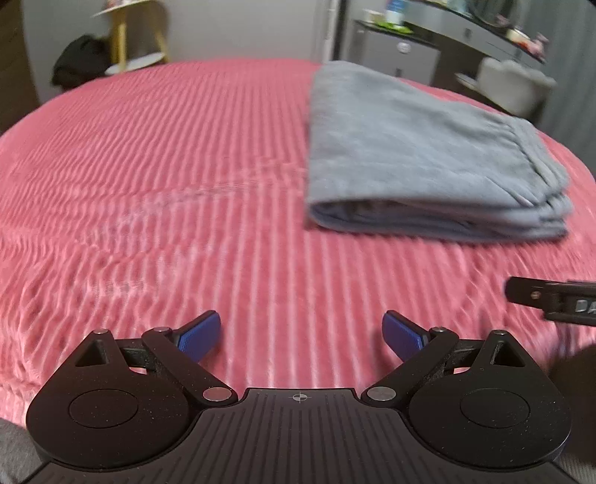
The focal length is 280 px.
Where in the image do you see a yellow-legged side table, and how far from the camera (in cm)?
[130, 48], 128.4 cm

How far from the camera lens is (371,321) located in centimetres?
19.2

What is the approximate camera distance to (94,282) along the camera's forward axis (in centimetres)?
19.2

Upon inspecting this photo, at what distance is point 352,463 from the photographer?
1.69 inches

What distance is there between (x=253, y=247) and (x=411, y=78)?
154.6 cm

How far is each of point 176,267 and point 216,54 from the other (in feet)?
6.34

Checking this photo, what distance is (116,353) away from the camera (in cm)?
7.2

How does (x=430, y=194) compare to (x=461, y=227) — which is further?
(x=461, y=227)

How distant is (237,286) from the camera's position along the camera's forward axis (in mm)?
200

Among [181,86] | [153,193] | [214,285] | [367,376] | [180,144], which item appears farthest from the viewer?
[181,86]

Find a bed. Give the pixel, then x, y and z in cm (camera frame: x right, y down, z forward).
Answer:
(186, 185), at (-11.0, -6.4, 25.4)

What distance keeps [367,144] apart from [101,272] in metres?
0.26

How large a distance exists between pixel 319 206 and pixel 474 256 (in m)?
0.16

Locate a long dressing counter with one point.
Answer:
(465,33)

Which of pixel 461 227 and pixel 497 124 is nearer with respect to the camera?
pixel 461 227

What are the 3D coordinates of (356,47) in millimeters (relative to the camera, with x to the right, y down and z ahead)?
(317, -1116, 1218)

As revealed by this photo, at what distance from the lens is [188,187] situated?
0.831ft

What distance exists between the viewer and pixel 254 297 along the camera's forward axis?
19.6 centimetres

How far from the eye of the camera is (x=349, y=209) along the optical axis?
8.95 inches

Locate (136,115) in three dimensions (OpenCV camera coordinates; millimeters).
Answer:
(-241, -201, 332)
